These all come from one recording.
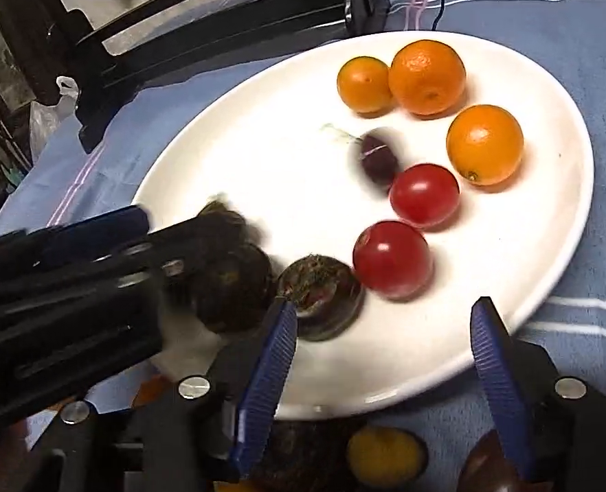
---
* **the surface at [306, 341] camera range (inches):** 7.1
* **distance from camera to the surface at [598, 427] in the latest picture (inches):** 2.3
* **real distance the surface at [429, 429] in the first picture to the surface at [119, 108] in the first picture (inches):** 19.8
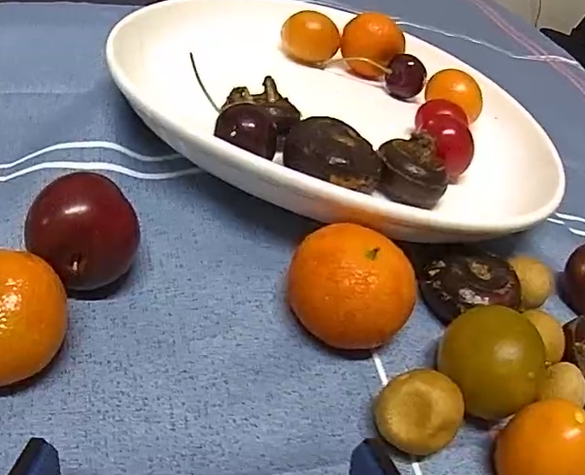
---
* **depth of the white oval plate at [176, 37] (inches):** 11.9
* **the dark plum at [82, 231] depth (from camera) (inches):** 6.0
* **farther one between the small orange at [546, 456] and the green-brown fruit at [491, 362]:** green-brown fruit
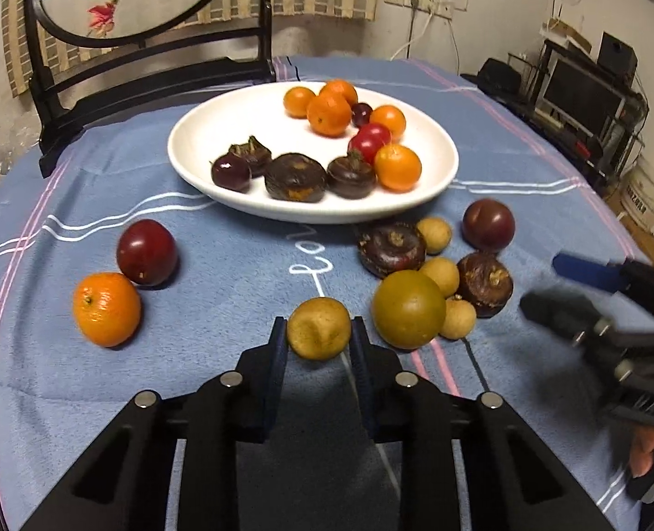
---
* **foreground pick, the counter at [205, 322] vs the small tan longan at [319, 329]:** small tan longan
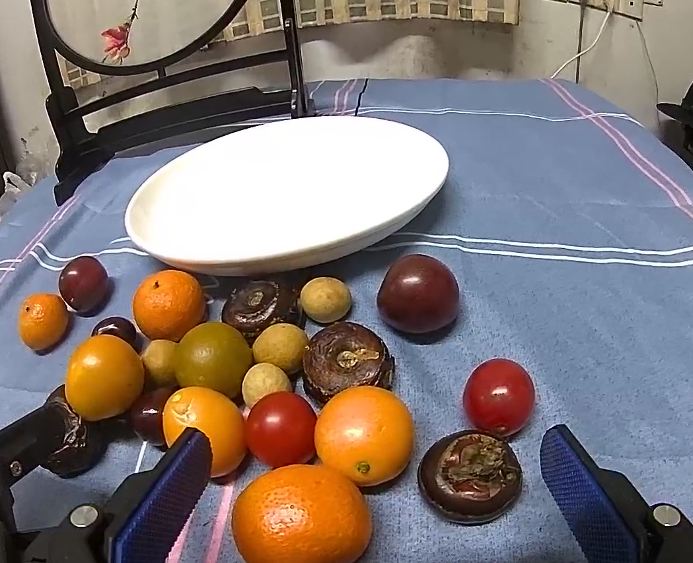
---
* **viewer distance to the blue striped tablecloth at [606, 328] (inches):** 7.4
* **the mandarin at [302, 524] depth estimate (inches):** 4.0
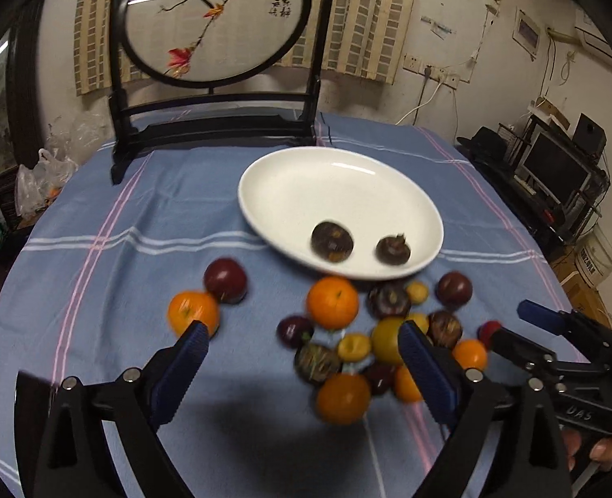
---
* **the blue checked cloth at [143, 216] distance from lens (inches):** 9.8
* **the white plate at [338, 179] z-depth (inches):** 14.2
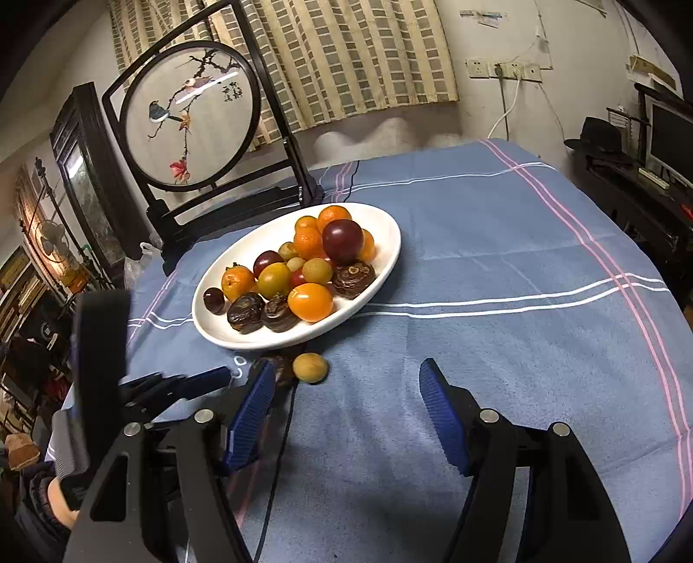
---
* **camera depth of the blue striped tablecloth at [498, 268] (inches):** 9.2
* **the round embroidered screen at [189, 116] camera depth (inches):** 13.0
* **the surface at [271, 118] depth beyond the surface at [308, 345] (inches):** 21.8
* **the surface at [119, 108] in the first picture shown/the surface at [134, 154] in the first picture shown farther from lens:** surface at [119, 108] in the first picture shown
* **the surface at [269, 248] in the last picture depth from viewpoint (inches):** 14.8
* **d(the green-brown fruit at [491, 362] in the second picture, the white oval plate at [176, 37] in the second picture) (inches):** 10.0
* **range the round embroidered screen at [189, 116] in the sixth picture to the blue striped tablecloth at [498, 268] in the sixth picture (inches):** 20.6
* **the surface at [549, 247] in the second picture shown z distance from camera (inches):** 10.5
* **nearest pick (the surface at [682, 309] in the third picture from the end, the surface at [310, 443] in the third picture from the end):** surface at [310, 443] in the third picture from the end
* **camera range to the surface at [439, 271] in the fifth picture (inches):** 10.7
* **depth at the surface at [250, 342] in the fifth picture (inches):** 7.4
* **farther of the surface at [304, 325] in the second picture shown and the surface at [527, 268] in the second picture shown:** surface at [527, 268] in the second picture shown
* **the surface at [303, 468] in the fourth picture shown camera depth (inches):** 4.7
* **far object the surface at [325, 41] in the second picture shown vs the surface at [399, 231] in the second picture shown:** surface at [325, 41] in the second picture shown
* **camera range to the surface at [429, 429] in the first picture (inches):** 5.6
